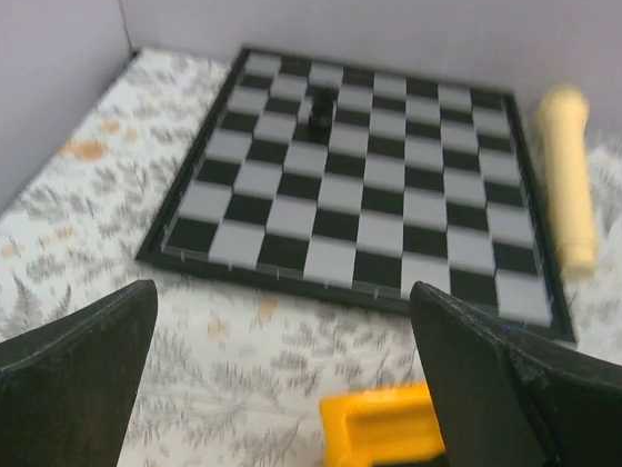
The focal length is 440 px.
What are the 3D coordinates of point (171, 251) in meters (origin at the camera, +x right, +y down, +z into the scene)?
(-0.103, 0.014, 0.317)

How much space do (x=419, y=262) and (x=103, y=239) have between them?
25.0cm

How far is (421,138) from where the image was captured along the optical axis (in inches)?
16.90

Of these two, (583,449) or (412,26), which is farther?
(412,26)

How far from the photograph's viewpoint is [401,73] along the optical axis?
501 millimetres

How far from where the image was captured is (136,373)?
12.8 cm

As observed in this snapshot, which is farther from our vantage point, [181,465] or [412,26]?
[412,26]

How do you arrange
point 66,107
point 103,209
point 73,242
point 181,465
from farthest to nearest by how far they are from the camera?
point 66,107 → point 103,209 → point 73,242 → point 181,465

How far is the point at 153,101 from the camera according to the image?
45.8cm

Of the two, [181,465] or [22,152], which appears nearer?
[181,465]

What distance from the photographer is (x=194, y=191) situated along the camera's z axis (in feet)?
1.169

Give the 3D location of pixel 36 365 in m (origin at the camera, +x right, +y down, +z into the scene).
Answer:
(-0.050, 0.024, 0.076)

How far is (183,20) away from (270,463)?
473 millimetres

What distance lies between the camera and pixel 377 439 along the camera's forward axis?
24.6cm

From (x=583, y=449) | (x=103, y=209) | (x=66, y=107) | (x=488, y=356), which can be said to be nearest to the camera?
(x=583, y=449)

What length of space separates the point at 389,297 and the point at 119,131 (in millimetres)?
307

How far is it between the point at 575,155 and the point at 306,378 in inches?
12.90

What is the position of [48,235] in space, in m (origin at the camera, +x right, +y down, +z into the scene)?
(-0.213, 0.001, 0.339)

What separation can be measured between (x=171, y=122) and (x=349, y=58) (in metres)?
0.217

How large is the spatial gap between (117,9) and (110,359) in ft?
1.680

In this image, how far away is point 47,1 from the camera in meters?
0.386

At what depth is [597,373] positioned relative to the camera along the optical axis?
0.248 ft

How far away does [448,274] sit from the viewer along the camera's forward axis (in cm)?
33.0
